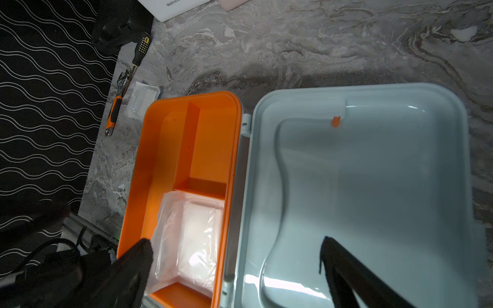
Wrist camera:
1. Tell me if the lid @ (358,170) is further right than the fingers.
yep
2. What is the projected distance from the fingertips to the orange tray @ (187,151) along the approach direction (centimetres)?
14.0 cm
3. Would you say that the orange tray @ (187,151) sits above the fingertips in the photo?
yep
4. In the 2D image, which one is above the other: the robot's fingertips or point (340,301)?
the robot's fingertips
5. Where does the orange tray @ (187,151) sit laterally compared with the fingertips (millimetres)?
left by 69 mm
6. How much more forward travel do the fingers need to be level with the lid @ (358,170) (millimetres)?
75 mm
